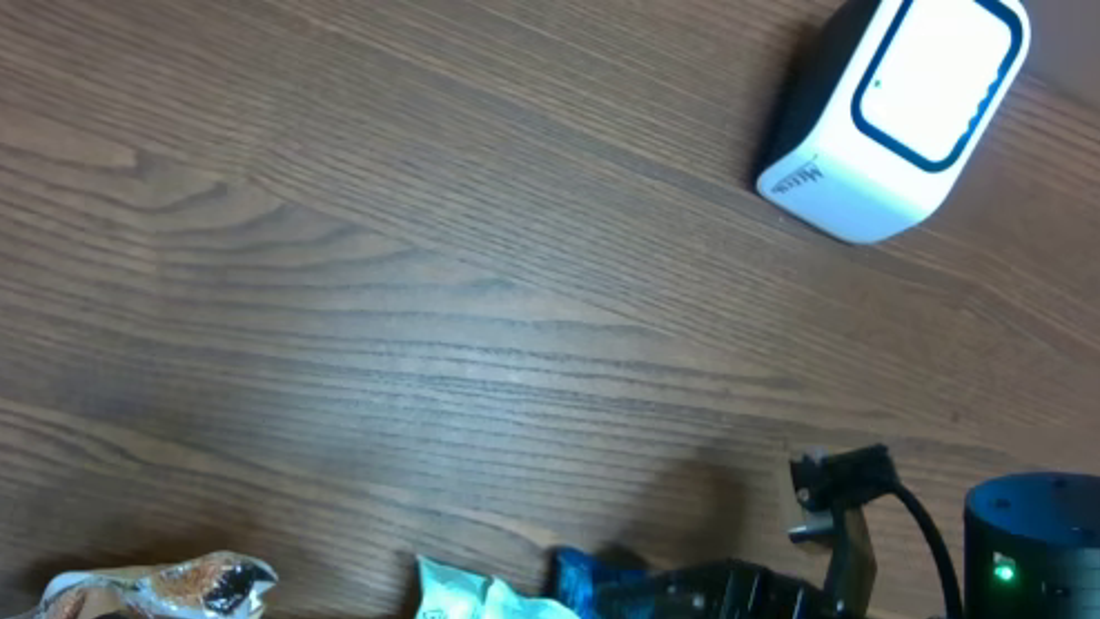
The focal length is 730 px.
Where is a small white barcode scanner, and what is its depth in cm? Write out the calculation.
Location: (916, 63)
Opposite edges: (813, 56), (974, 146)
Apparent size = √((974 − 813)² + (146 − 56)²) = 184 px
Real size ≈ 9.9 cm
Distance = focal length × real size ÷ apparent size = 730 × 9.9 ÷ 184 = 39.3 cm
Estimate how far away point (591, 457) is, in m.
0.391
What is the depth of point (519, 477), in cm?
38.0
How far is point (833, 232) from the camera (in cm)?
43.3
